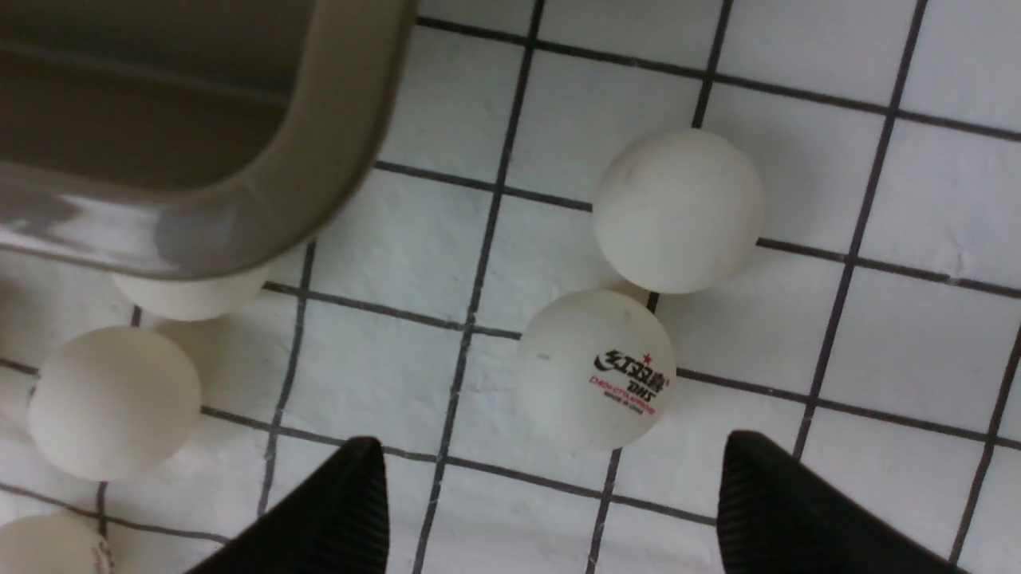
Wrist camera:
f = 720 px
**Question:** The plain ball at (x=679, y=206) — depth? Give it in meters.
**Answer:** 0.160 m

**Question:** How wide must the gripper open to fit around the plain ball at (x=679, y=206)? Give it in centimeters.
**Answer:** 3.9 cm

